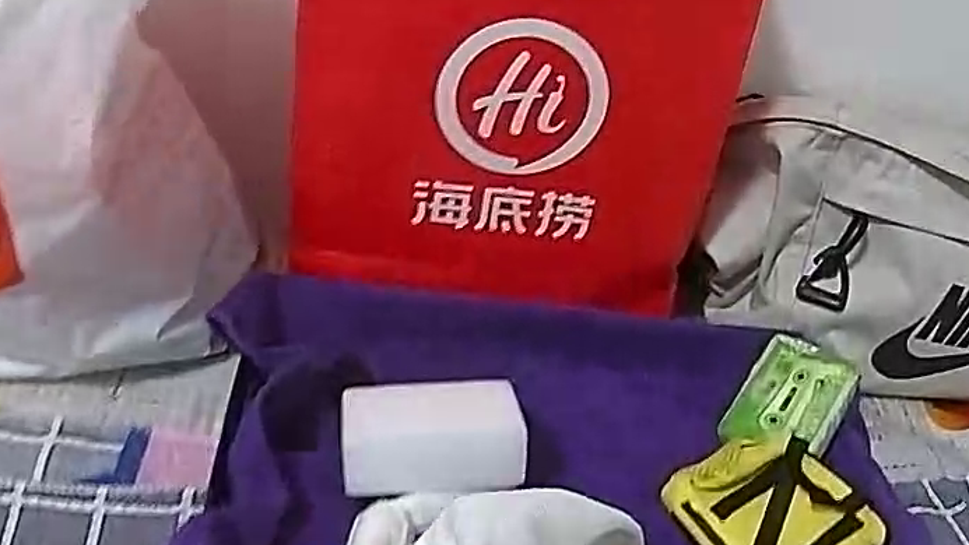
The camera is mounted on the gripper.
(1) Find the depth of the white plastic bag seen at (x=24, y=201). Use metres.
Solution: around 0.314 m
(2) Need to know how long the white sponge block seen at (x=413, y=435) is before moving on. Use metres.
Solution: around 0.081 m
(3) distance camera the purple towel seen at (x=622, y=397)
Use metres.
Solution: around 0.492 m
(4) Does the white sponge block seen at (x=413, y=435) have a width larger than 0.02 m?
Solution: yes
